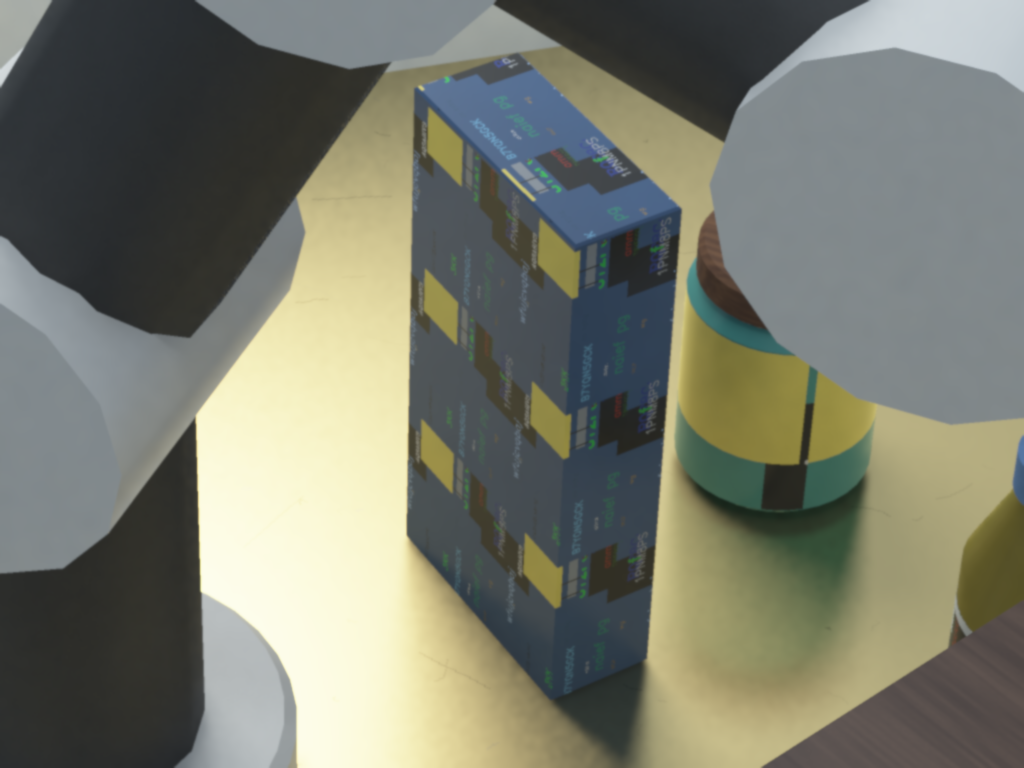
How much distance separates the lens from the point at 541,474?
1.16 meters

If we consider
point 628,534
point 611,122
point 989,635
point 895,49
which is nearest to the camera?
point 989,635

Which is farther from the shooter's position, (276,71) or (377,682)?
(377,682)

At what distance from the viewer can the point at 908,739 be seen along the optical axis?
1.958ft

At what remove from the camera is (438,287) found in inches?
46.49

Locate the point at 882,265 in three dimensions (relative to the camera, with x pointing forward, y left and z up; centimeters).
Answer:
(87.7, -8.6, 2.7)

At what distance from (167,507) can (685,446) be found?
0.27 metres

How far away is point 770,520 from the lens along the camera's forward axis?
50.44 inches

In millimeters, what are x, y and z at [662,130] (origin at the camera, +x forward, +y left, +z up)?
(1446, -57, 97)

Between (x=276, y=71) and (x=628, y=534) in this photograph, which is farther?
(x=628, y=534)

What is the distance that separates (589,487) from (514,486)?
0.104 feet

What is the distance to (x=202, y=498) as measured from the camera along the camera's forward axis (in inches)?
50.41

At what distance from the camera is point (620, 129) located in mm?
1446

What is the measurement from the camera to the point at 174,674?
3.655 feet

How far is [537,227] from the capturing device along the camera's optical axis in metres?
1.11

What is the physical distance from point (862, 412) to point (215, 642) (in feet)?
0.78

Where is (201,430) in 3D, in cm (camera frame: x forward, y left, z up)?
(130.7, 10.7, -1.6)

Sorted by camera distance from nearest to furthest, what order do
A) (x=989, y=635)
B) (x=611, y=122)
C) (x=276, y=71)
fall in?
(x=989, y=635) < (x=276, y=71) < (x=611, y=122)

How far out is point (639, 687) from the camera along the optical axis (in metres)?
1.22

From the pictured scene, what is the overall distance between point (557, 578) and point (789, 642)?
100 mm

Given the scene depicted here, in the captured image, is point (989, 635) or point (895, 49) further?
point (895, 49)

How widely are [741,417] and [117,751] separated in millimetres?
256

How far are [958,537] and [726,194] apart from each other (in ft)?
1.37
